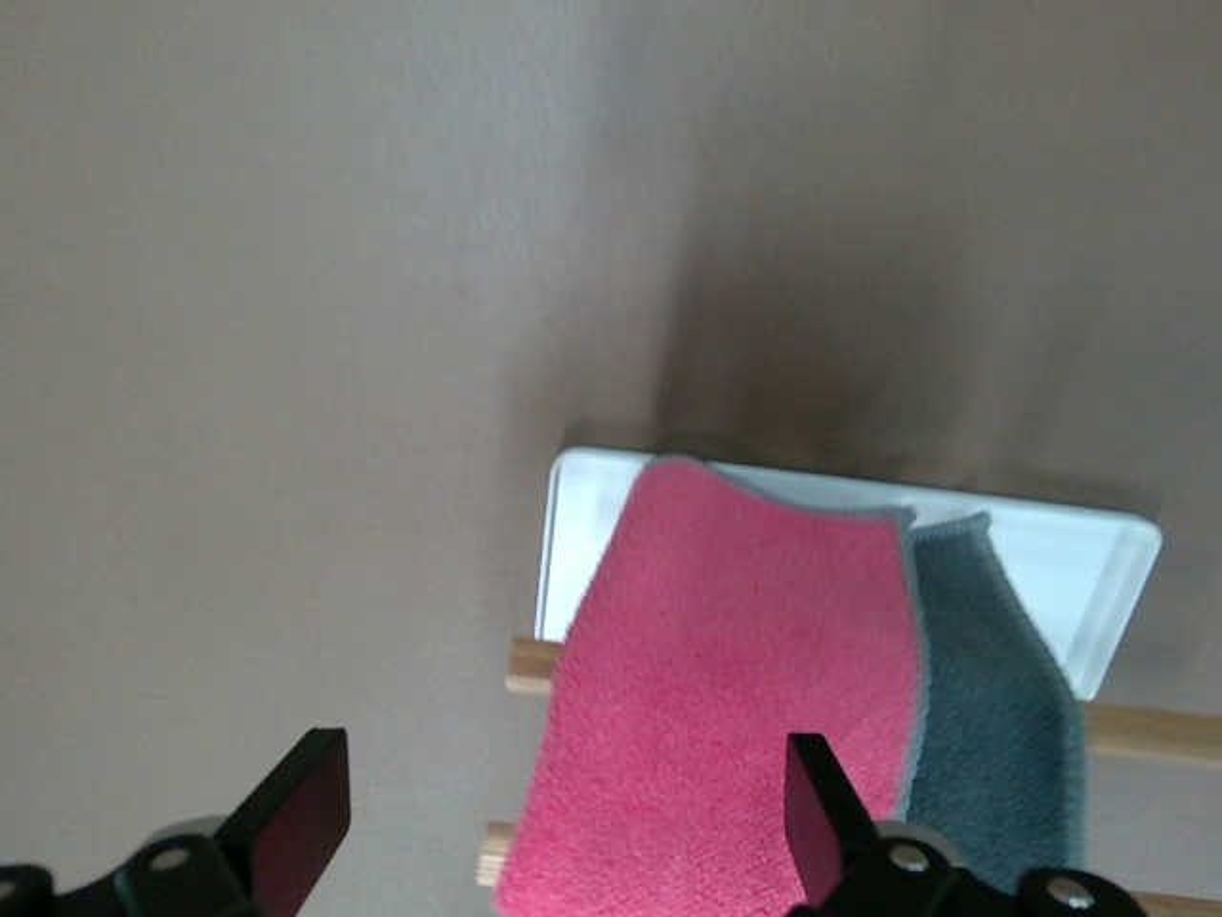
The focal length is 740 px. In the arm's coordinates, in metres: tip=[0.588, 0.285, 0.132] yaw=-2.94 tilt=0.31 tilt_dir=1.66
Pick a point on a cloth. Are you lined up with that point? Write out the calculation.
Cloth: at (745, 619)
Spot straight below the gripper: (583, 639)
Gap right in the image ≈ 0.045 m
Gap up in the image ≈ -0.001 m
Image right, in the arm's axes = (cos(yaw), sin(yaw)) = (cos(-2.94), sin(-2.94)) = (-0.980, -0.200)
Image up, in the arm's axes = (-sin(yaw), cos(yaw)) = (0.200, -0.980)
Move = gap right × image right + gap up × image up = 0.045 × (-0.980, -0.200) + (-0.001) × (0.200, -0.980) = (-0.044, -0.008) m
Target = tip + move = (0.588, 0.285) + (-0.044, -0.008) = (0.544, 0.277) m
Distance to move = √((-0.044)² + (-0.008)²) = 0.045 m
Lined up (within 0.02 m)? 0.045 ≥ 0.02, so no
